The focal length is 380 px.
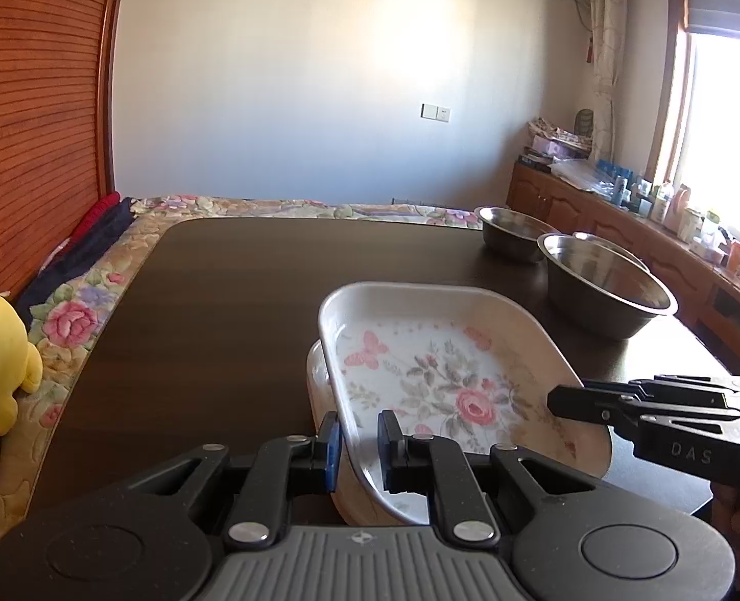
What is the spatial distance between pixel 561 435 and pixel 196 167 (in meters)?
2.186

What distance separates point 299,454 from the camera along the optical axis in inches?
3.72

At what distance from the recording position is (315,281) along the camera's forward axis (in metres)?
0.348

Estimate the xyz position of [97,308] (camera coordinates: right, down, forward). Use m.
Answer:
(-0.535, 0.004, 0.611)

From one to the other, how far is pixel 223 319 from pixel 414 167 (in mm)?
2060

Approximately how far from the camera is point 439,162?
7.038ft

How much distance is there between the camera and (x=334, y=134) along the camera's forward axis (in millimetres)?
1966

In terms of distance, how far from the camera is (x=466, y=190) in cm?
225.9

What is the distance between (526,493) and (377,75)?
2.181 metres

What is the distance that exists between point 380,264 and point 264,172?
1842 millimetres

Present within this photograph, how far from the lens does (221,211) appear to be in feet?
4.151

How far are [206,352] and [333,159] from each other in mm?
1979

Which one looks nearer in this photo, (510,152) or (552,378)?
(552,378)

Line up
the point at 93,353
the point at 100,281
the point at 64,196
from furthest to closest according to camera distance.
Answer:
1. the point at 64,196
2. the point at 100,281
3. the point at 93,353

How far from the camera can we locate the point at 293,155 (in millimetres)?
1983

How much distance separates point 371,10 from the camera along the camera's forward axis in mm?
1628

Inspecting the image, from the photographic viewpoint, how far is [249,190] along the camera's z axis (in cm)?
202.8

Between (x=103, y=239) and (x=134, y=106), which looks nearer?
(x=103, y=239)

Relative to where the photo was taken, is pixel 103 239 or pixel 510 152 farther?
pixel 510 152

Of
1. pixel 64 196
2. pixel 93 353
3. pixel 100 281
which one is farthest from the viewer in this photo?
pixel 64 196

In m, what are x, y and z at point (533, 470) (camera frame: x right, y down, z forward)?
(0.042, 0.042, 0.083)

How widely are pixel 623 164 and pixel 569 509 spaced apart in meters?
2.329

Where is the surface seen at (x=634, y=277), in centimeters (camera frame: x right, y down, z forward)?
(31.4, -3.4, 37.4)
